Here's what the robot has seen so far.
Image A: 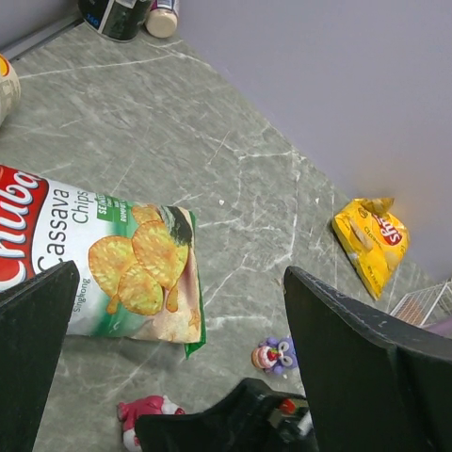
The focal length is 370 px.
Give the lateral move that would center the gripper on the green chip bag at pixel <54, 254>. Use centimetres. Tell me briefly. Just about 10.5 centimeters left.
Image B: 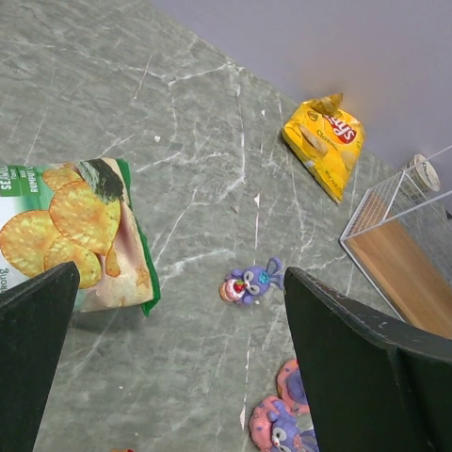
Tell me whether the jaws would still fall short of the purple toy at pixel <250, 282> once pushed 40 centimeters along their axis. No
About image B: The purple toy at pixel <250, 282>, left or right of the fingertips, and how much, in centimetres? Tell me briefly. Approximately 7.2 centimeters right.
